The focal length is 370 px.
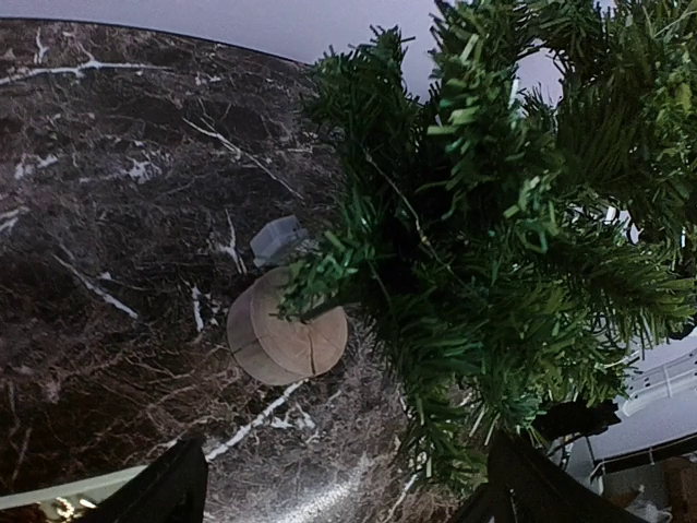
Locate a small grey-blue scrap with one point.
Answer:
(277,239)

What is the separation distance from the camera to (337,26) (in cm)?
56.5

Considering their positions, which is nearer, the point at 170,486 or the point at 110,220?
the point at 170,486

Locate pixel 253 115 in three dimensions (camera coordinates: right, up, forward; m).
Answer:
(-0.121, 0.187, 0.444)

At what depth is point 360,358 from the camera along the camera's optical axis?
1.271 ft

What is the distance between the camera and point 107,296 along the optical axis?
0.811 feet

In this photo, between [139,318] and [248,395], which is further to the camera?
[248,395]

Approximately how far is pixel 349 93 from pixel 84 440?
10.77 inches

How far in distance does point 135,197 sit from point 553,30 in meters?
0.331

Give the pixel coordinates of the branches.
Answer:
[502,218]

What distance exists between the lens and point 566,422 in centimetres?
54.6

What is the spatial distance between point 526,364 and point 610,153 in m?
0.074

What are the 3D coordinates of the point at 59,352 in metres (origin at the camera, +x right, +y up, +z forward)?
(-0.205, -0.064, 0.205)

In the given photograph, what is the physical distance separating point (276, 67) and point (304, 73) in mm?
62

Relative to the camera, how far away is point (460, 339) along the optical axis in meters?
0.115

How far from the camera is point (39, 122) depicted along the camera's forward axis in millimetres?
250

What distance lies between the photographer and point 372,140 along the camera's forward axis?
17.3 cm

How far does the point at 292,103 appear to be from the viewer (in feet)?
1.668

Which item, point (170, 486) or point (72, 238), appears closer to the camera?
point (170, 486)
